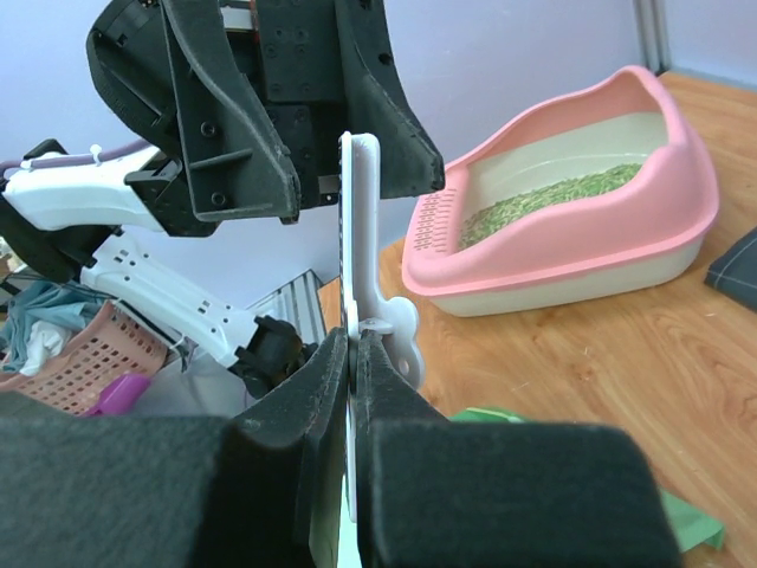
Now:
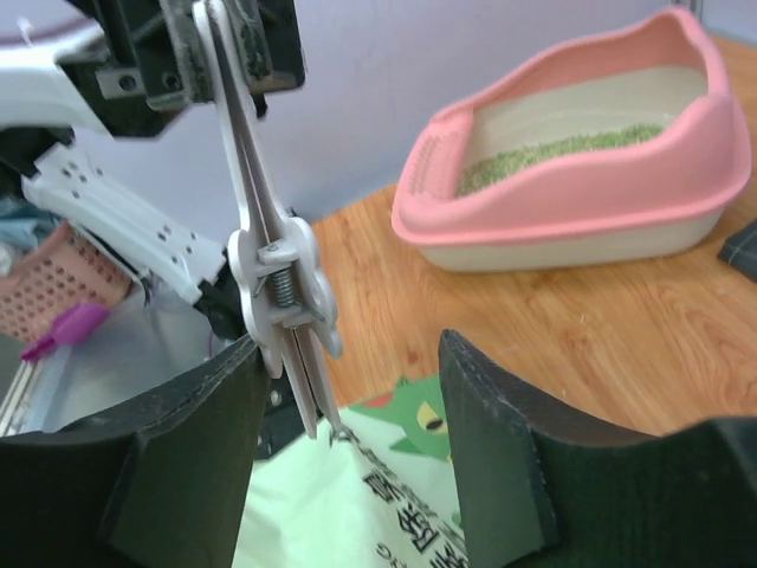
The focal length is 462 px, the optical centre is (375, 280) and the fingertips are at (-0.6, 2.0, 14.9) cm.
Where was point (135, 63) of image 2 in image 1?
[188, 185]
